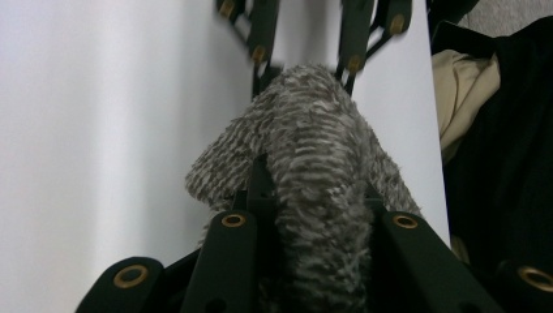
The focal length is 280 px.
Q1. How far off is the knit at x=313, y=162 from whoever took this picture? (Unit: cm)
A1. 7.3 centimeters.

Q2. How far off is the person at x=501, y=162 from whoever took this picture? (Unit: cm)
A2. 24.4 centimeters.

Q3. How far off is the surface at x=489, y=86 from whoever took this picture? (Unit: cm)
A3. 29.2 centimeters.

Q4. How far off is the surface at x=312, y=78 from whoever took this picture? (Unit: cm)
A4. 8.6 centimeters.

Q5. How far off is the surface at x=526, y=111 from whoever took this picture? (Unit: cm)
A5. 25.0 centimeters.

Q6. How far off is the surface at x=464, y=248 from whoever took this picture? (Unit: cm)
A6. 27.1 centimeters.

